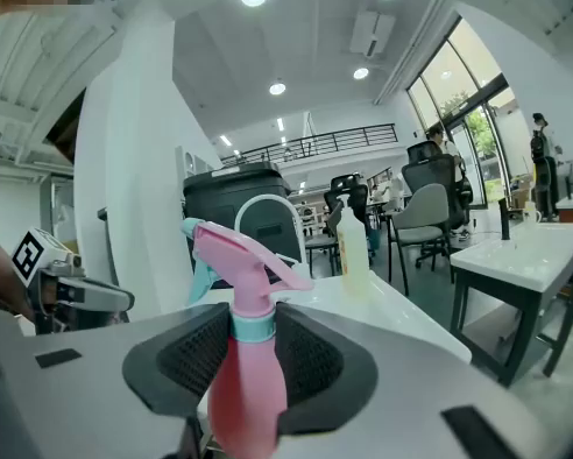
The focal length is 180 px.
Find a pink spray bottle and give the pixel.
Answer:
[245,379]

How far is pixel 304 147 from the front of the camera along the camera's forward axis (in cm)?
569.2

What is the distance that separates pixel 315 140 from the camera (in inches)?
216.01

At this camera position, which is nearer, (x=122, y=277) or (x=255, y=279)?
(x=255, y=279)

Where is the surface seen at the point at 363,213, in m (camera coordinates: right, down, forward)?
(0.918, -0.174, 2.046)

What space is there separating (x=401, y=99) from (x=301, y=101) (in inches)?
130.53

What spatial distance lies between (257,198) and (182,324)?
0.479 m

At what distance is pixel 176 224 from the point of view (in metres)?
0.646

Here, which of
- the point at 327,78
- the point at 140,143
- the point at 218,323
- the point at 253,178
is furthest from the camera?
the point at 327,78

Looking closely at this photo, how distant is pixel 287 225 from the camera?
0.842 metres

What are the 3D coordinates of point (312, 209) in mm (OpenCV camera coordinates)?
(747, -568, 4992)

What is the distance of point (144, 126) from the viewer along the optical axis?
47.1 cm

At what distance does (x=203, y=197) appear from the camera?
769mm

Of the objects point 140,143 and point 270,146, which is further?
point 270,146

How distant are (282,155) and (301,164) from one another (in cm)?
74.2

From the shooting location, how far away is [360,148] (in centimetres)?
537.9

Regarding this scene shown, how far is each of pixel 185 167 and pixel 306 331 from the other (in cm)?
222.2

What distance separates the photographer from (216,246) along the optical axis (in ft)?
0.343
